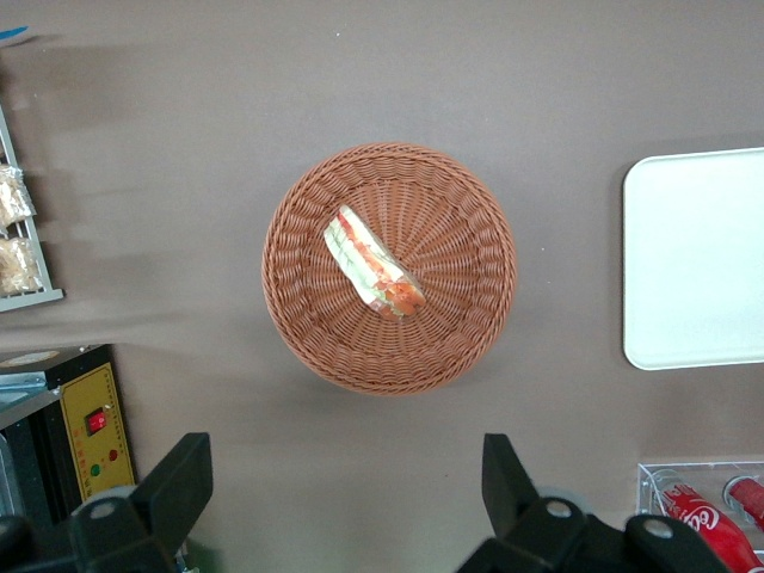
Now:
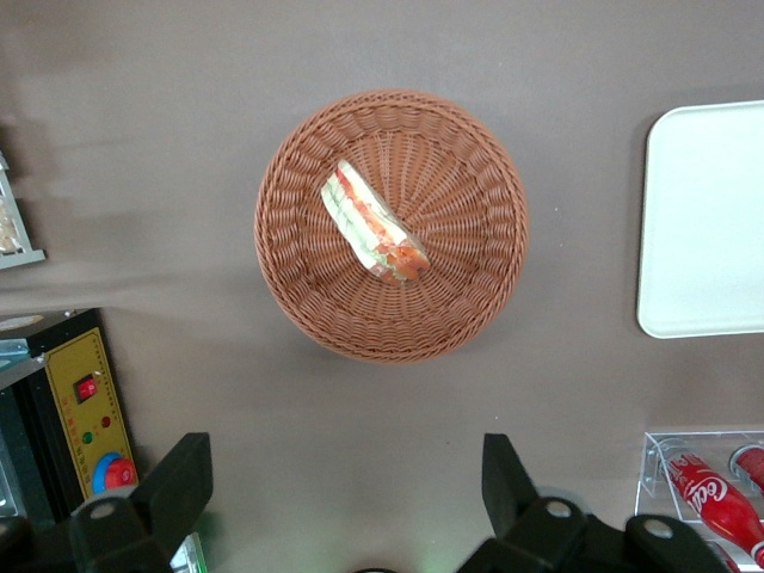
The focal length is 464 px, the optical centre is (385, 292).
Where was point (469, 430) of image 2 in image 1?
[467, 462]
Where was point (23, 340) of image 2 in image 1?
[41, 373]
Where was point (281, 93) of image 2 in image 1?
[288, 146]
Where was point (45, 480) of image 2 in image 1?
[53, 512]
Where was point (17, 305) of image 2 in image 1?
[33, 341]
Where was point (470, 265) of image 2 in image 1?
[464, 302]
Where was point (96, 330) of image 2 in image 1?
[107, 365]
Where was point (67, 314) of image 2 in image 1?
[82, 349]
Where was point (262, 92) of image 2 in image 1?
[270, 145]
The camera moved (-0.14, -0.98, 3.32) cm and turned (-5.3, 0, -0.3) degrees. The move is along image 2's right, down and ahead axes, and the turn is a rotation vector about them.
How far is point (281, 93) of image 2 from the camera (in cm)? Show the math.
In image 1: (288, 146)
Lens distortion: small
With the camera's turn undone = (288, 146) rotated by (5.3, 0, 0.3) degrees = (286, 97)
Shift in x = 286 - 281 = 5 px, too small to triangulate
Depth ≈ 51.8 cm
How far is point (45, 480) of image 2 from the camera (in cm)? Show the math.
In image 1: (53, 512)
Lens distortion: small
With the camera's turn undone = (53, 512) rotated by (5.3, 0, 0.3) degrees = (65, 460)
Shift in x = 65 - 45 = 20 px
Pixels from centre = 65 - 385 = -320 px
Depth = (focal length · move right - pixels from centre · move ahead) / shift = (464 · (-0.14) - (-320) · 3.32) / 20 = (-64.96 - (-1062.4)) / 20 = 997.44 / 20 = 49.9 cm
